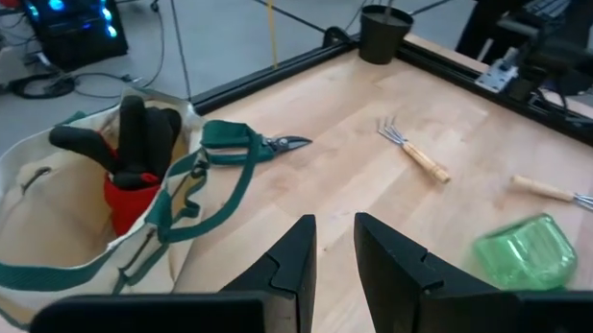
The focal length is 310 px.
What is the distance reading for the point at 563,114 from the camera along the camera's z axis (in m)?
0.61

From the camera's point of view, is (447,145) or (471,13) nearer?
(447,145)

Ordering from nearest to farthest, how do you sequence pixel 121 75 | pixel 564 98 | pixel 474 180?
pixel 474 180 < pixel 564 98 < pixel 121 75

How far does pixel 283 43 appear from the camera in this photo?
110.64 inches

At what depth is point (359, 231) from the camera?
0.315ft

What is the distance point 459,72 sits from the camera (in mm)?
718

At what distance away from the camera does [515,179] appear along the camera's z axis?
0.47 m

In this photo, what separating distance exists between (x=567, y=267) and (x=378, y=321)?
0.35m

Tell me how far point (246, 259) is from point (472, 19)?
1.01 meters

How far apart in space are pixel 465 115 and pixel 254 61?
83.75 inches

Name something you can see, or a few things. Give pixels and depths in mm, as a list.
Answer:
- glove [137, 158]: 286 mm

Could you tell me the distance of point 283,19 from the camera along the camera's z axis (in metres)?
3.21

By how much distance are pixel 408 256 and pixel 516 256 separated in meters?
0.33

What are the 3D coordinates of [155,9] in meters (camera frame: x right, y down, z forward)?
(-1.315, -1.470, 2.926)

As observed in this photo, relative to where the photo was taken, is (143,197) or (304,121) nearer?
(143,197)

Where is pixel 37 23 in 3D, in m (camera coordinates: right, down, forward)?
(-1.575, -0.870, 1.921)

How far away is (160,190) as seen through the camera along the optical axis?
0.22 m

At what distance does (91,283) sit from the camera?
0.19 meters
